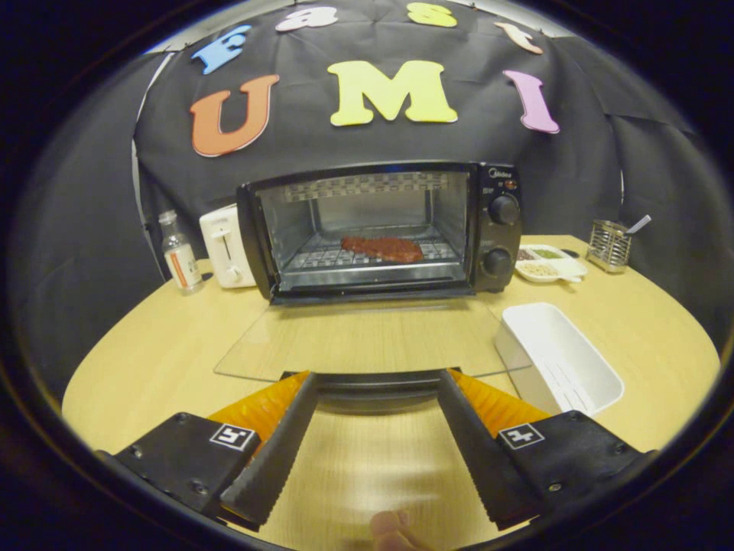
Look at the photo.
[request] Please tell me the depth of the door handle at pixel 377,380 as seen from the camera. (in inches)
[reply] ~5.9 inches
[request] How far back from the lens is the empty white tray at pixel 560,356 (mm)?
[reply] ~171 millimeters
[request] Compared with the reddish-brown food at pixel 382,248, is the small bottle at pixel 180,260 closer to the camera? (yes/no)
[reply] no
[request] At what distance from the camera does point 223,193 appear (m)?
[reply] ~0.604 meters
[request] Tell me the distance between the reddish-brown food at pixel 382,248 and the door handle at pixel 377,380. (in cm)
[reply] ~22.5 centimeters
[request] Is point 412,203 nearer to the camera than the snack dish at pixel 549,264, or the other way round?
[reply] the snack dish at pixel 549,264
